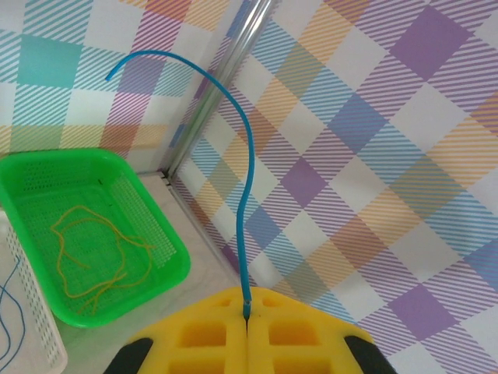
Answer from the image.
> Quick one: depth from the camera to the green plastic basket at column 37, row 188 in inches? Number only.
25.1
